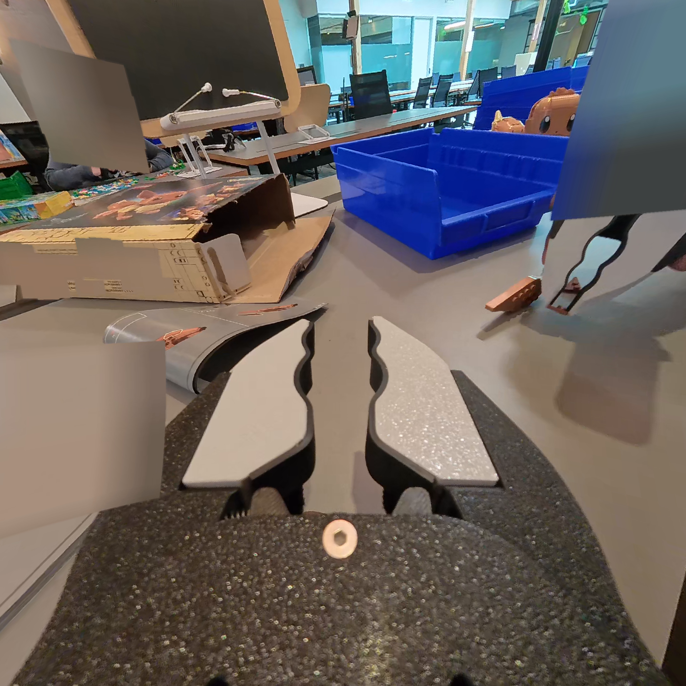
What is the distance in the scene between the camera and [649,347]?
8.88 inches

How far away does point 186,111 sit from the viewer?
45.8 centimetres

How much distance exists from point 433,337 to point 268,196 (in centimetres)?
38.0

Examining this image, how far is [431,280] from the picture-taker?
329 mm

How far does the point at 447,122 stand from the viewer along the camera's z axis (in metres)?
2.659

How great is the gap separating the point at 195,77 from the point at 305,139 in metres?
1.693

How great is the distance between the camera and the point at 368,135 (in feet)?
6.565

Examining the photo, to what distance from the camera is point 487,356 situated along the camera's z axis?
0.234 m

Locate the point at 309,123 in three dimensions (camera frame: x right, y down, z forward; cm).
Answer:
(-22.2, -146.0, 191.4)

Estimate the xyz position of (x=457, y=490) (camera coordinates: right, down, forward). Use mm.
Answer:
(24, 31, 61)

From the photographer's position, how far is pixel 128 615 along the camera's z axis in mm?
41

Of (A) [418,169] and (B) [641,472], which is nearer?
(B) [641,472]

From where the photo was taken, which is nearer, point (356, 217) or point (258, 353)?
point (258, 353)

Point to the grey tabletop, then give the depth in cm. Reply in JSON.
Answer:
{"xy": [408, 297], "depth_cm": 30.9}

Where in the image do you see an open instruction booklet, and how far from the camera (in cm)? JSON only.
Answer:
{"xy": [208, 326], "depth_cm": 23.3}

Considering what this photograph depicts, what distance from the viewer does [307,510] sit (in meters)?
0.161

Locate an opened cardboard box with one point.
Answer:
[155,237]

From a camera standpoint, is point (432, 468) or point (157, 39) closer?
point (432, 468)

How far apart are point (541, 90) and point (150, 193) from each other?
1009mm

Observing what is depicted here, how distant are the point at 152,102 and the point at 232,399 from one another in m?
0.571
